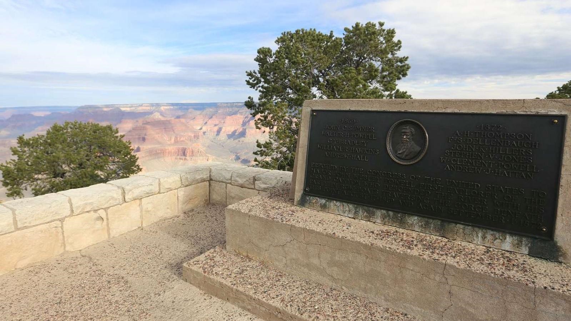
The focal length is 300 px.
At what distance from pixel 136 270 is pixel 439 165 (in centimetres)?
350

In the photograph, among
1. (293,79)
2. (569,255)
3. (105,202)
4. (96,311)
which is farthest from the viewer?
(293,79)

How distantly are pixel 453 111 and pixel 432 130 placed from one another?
23 cm

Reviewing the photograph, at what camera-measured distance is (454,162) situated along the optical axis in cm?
267

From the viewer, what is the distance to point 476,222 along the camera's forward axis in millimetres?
2576

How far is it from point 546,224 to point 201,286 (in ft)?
10.3

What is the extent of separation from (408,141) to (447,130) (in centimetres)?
34

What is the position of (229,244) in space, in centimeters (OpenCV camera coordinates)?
(-66, 99, 353)

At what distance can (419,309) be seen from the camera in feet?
8.16

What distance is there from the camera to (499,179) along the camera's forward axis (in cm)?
249

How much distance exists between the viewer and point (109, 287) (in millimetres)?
3234

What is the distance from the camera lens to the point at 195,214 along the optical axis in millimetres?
5410

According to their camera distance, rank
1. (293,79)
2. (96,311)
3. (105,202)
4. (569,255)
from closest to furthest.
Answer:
(569,255), (96,311), (105,202), (293,79)

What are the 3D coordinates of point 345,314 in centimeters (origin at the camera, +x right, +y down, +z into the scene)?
(50, 129, 254)

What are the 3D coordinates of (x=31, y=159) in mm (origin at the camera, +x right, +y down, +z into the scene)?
(-12402, -44, 14742)

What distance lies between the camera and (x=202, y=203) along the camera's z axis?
5801 mm

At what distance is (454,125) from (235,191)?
3876mm

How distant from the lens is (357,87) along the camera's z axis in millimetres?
12070

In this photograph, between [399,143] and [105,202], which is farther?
[105,202]

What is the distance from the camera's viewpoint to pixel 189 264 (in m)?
3.28

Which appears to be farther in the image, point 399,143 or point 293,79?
point 293,79

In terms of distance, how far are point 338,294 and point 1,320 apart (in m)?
3.07

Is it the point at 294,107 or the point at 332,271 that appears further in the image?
the point at 294,107
